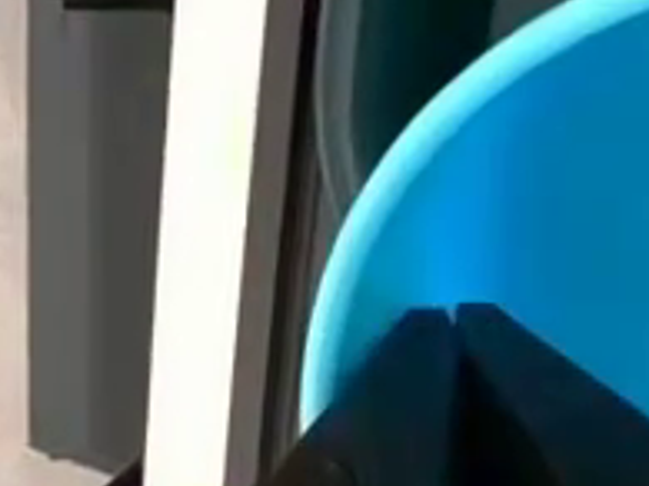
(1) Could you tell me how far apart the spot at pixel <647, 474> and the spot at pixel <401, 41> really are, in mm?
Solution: 99 mm
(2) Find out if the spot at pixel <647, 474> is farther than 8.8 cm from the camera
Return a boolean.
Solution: false
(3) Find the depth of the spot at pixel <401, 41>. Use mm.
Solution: 158 mm
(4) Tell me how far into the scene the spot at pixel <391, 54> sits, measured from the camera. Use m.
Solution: 0.158 m
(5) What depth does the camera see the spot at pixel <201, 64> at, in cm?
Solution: 18.0 cm
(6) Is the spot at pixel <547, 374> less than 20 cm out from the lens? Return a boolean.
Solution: true
